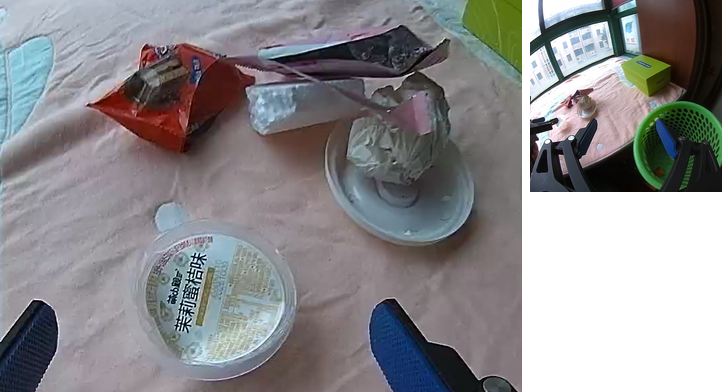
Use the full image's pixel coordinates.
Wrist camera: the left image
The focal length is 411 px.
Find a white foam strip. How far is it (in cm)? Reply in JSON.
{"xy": [301, 107], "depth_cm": 21.3}
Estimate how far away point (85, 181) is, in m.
0.239
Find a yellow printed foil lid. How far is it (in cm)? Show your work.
Location: (215, 297)
Edge pixels: (190, 221), (243, 374)
Size in the image = √((243 - 190)² + (374 - 221)²) = 162 px
True size ≈ 6.8 cm
Depth = focal length · true size / size in the image = 411 · 6.8 / 162 = 17.3 cm
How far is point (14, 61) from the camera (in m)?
0.316
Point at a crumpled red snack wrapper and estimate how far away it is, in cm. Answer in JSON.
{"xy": [175, 94], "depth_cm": 24.4}
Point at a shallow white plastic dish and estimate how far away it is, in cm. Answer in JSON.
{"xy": [427, 212], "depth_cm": 21.8}
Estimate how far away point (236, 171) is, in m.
0.243
